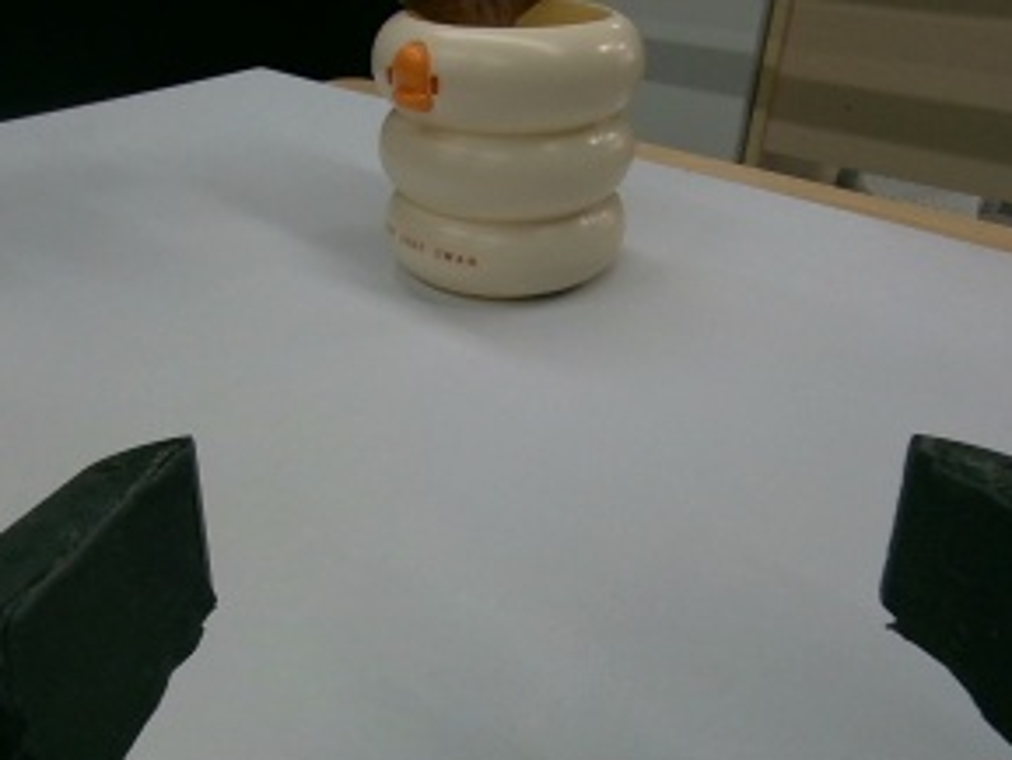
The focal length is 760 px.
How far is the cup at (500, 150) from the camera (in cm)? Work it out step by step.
Real size ≈ 9.6 cm
Edge pixels: (383, 160), (631, 141)
Size in pixels = √((631 − 383)² + (160 − 141)²) = 249 px
Depth = focal length × real size ÷ size in pixels = 760 × 9.6 ÷ 249 = 29.3 cm
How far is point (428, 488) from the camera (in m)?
0.218
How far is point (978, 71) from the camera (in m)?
1.169
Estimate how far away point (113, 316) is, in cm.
29.8
